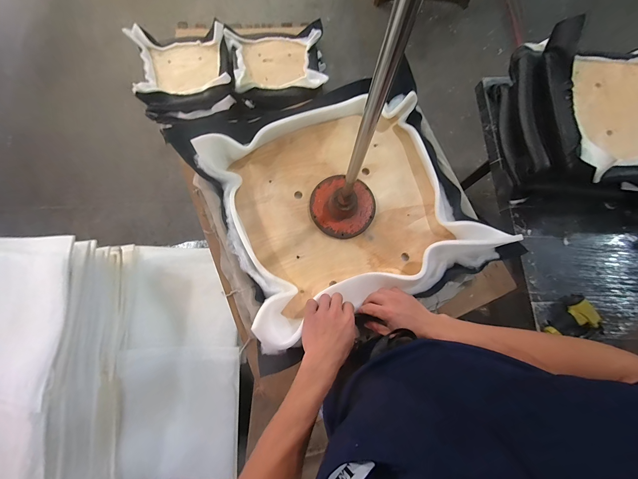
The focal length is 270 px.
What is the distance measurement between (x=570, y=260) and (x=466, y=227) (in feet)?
2.265

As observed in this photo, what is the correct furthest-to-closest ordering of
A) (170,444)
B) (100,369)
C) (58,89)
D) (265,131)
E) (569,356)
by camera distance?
(58,89) > (170,444) > (100,369) > (265,131) > (569,356)

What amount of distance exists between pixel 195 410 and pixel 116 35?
7.741 ft

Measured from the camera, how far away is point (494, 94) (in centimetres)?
107.5

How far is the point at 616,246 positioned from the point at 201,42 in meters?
2.138

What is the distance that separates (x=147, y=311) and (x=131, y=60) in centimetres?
167.0

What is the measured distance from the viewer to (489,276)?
24.99 inches

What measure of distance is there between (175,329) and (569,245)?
1.715 metres

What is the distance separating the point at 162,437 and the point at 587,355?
1.592 m

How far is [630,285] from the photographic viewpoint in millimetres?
923

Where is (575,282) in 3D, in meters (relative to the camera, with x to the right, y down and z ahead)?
(0.883, 0.149, 0.921)

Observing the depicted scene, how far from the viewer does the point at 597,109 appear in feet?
2.704

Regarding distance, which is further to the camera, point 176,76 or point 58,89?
point 58,89

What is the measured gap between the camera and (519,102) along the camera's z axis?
0.938 m

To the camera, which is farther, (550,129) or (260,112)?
(260,112)

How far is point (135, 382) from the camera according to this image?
1.225 meters

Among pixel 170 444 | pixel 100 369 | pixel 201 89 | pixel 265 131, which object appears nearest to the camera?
pixel 265 131

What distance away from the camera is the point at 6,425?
873 mm

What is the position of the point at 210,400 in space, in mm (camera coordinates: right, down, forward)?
(-543, 802, 1335)

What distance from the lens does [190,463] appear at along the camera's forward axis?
1.265m

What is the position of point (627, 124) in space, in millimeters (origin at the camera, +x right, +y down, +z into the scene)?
(944, -351, 820)

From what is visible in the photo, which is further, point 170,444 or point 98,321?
point 170,444

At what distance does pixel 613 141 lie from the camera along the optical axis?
806 mm
